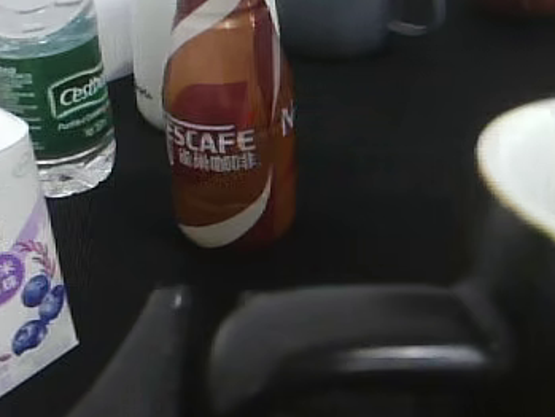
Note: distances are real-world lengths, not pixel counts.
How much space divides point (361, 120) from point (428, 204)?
93 millimetres

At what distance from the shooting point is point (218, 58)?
0.301 metres

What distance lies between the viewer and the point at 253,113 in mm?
314

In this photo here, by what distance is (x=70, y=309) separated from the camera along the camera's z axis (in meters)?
0.312

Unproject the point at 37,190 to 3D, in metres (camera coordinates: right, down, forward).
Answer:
(-0.081, -0.006, 0.258)

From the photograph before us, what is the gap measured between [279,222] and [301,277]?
0.098 feet

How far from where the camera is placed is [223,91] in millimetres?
307

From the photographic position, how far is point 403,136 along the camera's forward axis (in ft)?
1.415

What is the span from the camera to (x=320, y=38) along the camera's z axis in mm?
520

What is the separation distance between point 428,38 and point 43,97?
296mm

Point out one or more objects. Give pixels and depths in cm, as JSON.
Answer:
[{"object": "green label", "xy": [54, 99], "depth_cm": 36.2}]

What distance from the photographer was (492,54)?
1.716ft

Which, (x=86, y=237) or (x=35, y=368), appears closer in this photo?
(x=35, y=368)

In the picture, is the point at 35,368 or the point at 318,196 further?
the point at 318,196

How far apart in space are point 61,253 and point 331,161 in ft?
0.480

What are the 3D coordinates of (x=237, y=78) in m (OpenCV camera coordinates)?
(-0.015, -0.051, 0.306)

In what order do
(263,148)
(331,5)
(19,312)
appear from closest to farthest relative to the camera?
(19,312) → (263,148) → (331,5)

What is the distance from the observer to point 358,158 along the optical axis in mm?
411
